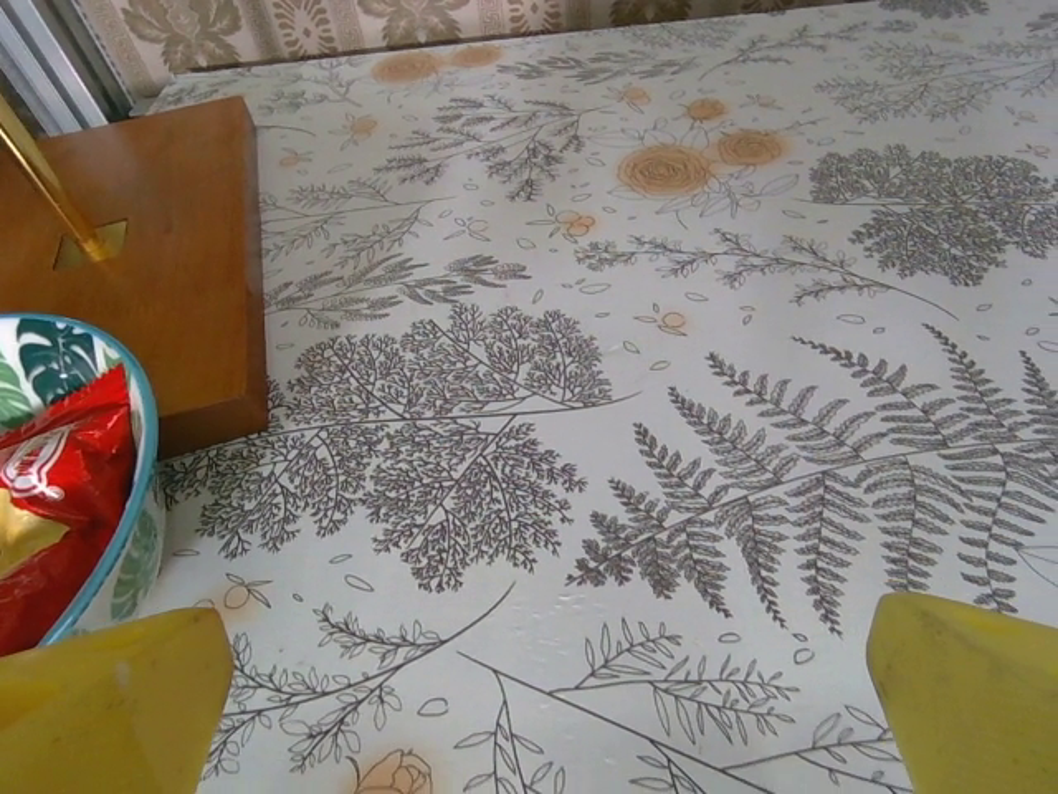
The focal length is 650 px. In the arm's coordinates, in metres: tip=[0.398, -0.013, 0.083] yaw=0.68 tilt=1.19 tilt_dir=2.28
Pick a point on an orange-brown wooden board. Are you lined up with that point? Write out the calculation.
Orange-brown wooden board: pixel (149, 265)
Spot straight below the gripper: (570, 751)
Error right in the picture ≈ -0.151 m
Error up in the picture ≈ 0.165 m
Picture right, in the arm's axes = (cos(yaw), sin(yaw)) = (cos(0.68), sin(0.68)) = (0.778, 0.629)
Picture up, in the arm's axes = (-sin(yaw), cos(yaw)) = (-0.629, 0.778)
Move = error right * picture right + error up * picture up = -0.151 * (0.778, 0.629) + 0.165 * (-0.629, 0.778) = (-0.221, 0.033) m
Goal = tip + move = (0.398, -0.013) + (-0.221, 0.033) = (0.177, 0.020) m
Distance to move = sqrt((-0.221)^2 + 0.033^2) = 0.223 m
Lined up (within 0.02 m)? 0.223 >= 0.02, so no
